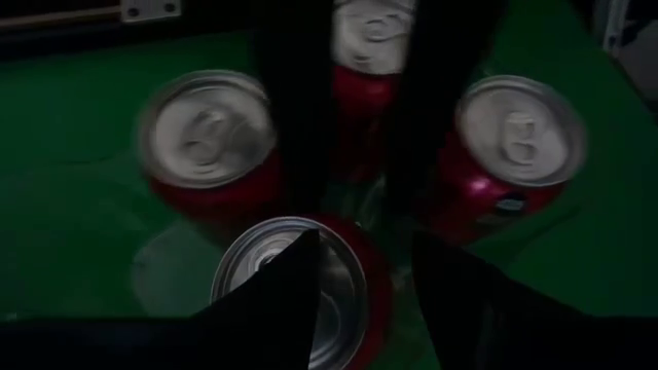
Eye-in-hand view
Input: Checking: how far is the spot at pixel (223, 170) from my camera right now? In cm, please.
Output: 11.4 cm
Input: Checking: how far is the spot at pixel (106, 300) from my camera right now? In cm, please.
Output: 21.0 cm
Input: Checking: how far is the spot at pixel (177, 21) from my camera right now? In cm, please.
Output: 28.8 cm
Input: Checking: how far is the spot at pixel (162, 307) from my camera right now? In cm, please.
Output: 21.0 cm
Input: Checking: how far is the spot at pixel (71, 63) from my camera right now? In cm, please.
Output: 26.9 cm
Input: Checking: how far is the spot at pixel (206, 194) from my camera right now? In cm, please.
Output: 11.3 cm
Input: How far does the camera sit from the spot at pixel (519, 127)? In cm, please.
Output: 12.3 cm
